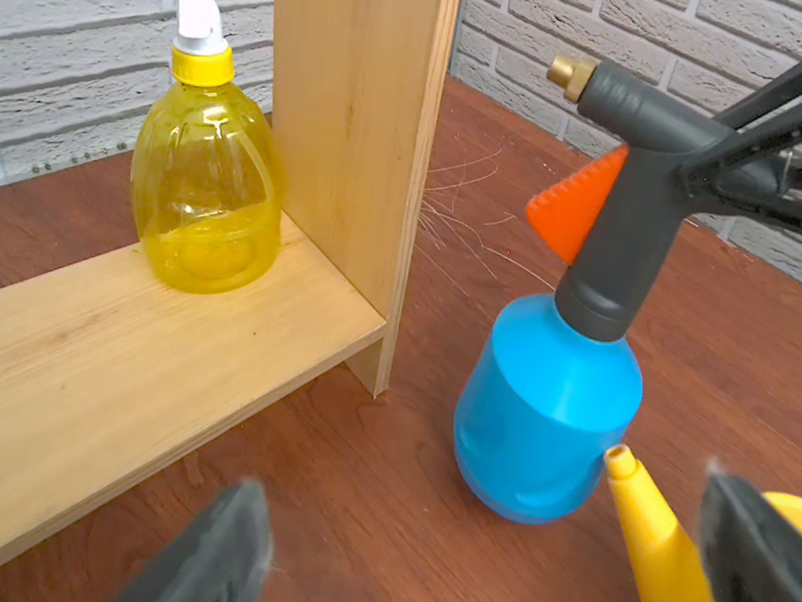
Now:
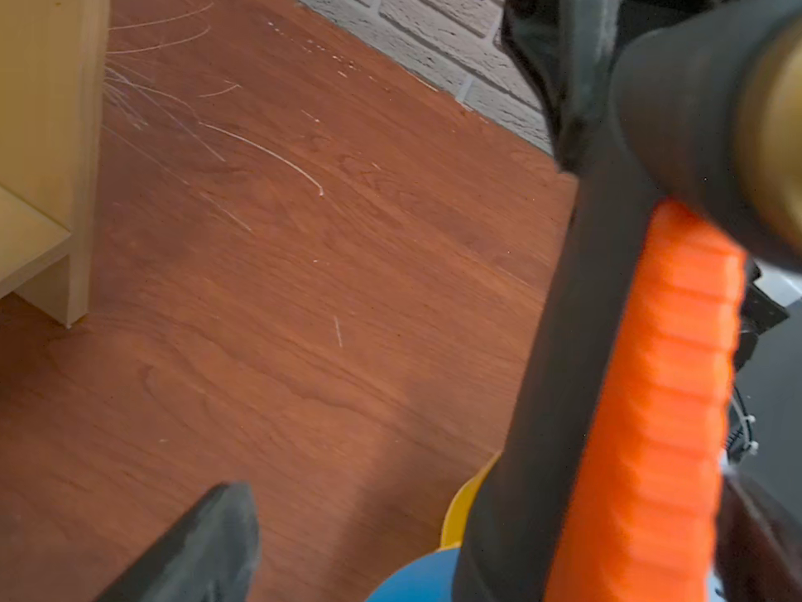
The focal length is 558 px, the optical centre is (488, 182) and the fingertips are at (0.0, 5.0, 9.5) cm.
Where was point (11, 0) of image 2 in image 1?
[374, 156]
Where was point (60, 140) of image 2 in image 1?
[389, 252]
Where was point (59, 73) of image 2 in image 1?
[393, 206]
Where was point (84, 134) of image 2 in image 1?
[403, 249]
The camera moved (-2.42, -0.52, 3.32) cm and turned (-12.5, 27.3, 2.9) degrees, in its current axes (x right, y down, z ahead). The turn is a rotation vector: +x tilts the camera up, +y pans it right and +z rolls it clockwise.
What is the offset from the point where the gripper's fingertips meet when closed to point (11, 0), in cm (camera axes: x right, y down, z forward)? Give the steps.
In image 1: (374, 156)
Lens distortion: small, but non-square pixels can throw off triangulation
Depth ≈ 21.7 cm
Right of the camera ≈ -18.6 cm
Down from the camera ≈ -6.7 cm
Offset = (right, down, depth) - fingertips = (-18.6, -6.7, 21.7) - (0.0, 5.0, 9.5) = (-18.6, -11.7, 12.2) cm
Between the fingers? no
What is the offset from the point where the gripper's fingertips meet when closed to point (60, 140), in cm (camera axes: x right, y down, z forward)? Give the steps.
In image 1: (389, 252)
Lens distortion: small
Without the rotation = (389, 252) rotated by (12.5, -27.3, -2.9) degrees = (64, 143)
Disparity in x = 64 - 60 = 4 px, too small to triangulate
Depth ≈ 24.6 cm
Right of the camera = (x - centre x) × depth / focal length = (60 - 488) × 24.6 / 558 = -18.9 cm
Down from the camera = (y - centre y) × depth / focal length = (140 - 182) × 24.6 / 558 = -1.9 cm
Offset = (right, down, depth) - fingertips = (-18.9, -1.9, 24.6) - (0.0, 5.0, 9.5) = (-18.9, -6.9, 15.1) cm
Between the fingers? no
